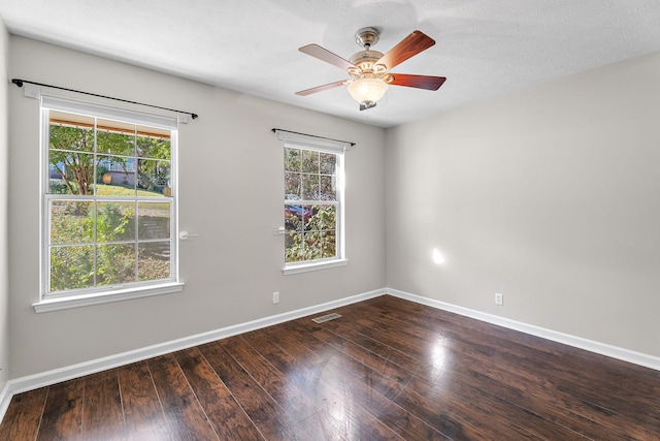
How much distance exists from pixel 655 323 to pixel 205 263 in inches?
156

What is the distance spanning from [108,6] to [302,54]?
128 centimetres

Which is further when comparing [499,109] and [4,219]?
[499,109]

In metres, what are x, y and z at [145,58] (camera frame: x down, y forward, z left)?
(-1.33, 2.55, 1.52)

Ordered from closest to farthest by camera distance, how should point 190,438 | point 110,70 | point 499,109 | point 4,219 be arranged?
point 190,438
point 4,219
point 110,70
point 499,109

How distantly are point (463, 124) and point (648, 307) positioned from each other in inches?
96.8

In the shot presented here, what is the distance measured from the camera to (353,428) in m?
1.85

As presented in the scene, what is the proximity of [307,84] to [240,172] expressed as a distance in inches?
44.6

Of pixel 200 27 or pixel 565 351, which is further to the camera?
pixel 565 351

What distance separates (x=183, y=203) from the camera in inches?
115

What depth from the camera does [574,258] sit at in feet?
9.68

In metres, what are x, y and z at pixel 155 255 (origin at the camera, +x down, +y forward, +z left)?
(0.32, 2.85, 1.61)

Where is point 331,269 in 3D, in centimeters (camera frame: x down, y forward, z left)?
(64, 409, -2)

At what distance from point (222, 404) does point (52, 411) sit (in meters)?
1.08

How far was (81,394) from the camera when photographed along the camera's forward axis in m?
2.21

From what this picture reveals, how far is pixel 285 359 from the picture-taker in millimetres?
2691

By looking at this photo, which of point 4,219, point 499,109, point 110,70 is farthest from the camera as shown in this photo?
point 499,109

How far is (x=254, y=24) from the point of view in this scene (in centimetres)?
210

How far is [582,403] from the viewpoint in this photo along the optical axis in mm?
2076

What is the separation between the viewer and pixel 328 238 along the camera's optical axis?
420 centimetres

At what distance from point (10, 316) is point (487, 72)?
4300 millimetres

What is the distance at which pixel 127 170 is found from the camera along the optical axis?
8.87 feet
